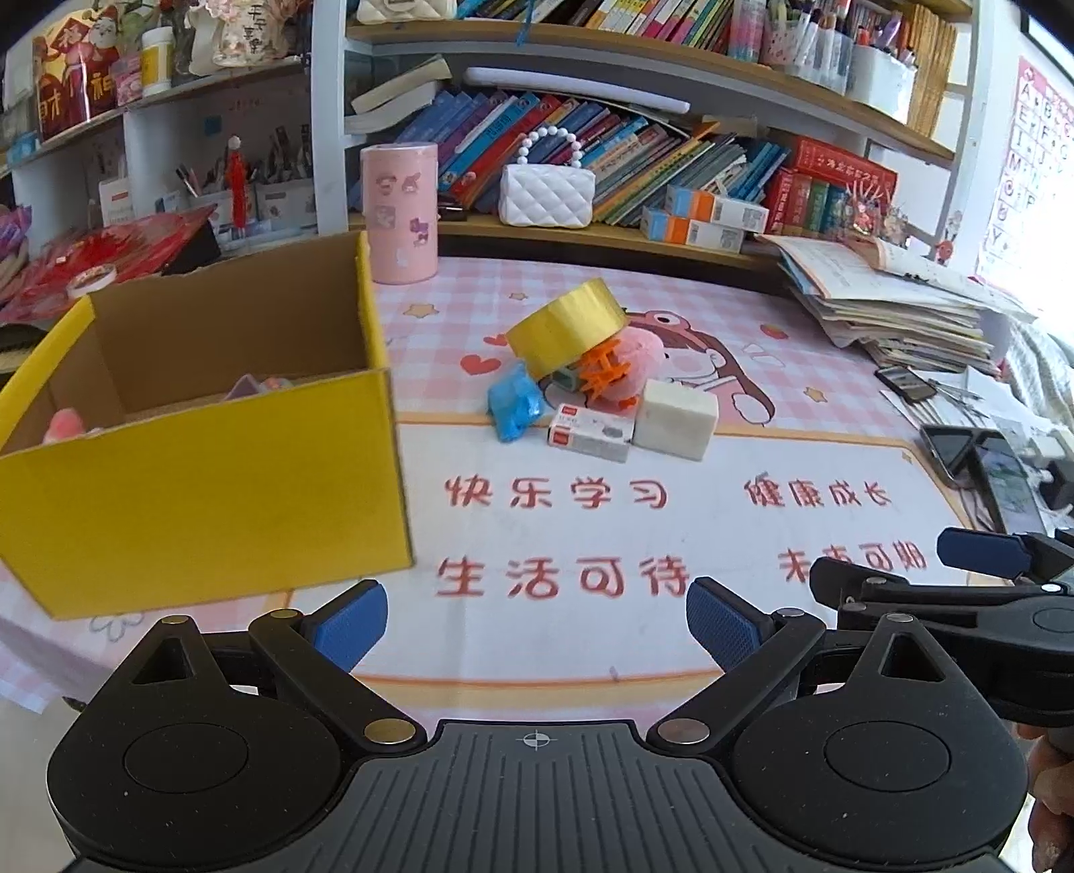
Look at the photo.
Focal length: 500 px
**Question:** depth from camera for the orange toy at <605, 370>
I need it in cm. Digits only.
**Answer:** 33.9

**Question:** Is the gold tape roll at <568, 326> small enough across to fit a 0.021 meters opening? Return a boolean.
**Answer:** False

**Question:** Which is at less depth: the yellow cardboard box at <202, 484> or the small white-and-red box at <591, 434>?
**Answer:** yellow cardboard box

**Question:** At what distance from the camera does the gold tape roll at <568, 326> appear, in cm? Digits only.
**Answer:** 33.5

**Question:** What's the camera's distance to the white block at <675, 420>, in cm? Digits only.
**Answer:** 32.5

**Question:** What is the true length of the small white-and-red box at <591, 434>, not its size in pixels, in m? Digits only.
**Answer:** 0.053

